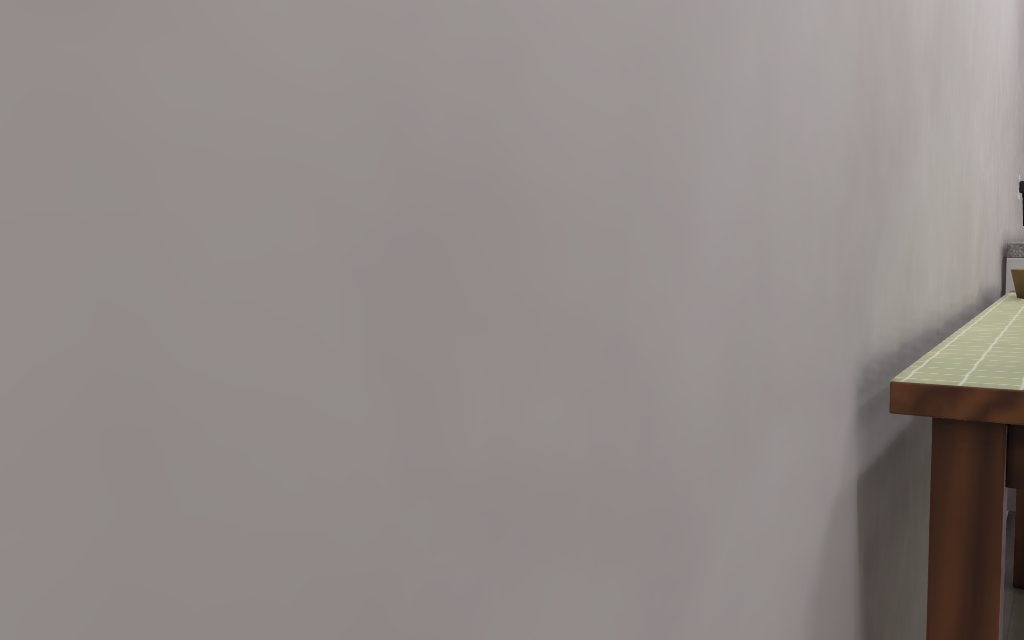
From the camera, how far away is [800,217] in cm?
61.9

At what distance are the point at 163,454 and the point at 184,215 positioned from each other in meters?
0.05

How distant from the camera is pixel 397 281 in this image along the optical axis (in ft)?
0.83

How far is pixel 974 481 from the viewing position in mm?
779

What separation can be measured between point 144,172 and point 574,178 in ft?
0.62

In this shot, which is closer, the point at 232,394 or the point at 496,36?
the point at 232,394

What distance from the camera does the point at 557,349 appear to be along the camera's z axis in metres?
0.33

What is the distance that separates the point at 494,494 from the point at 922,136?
3.221 feet

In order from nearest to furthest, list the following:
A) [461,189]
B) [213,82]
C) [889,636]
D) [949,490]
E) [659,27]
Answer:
[213,82] < [461,189] < [659,27] < [949,490] < [889,636]

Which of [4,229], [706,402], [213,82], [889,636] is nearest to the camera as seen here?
[4,229]

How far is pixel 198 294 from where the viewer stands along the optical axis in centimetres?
19.6

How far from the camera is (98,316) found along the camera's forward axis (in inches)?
6.95

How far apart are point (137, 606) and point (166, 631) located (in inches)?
0.42

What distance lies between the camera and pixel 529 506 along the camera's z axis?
1.051 feet

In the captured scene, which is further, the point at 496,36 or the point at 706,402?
the point at 706,402

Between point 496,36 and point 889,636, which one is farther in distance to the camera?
point 889,636

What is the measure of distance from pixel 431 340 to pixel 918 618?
1.18 metres

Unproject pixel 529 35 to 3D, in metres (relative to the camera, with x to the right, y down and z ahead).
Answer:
(0.006, -0.103, 0.309)

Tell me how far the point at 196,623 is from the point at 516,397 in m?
0.14

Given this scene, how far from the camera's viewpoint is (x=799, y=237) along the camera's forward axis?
61.8 cm

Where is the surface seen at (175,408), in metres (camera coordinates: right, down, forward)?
(-0.075, 0.020, 0.192)

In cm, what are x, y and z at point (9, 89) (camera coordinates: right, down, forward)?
(-9.4, -4.3, 16.0)

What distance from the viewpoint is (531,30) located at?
1.018ft
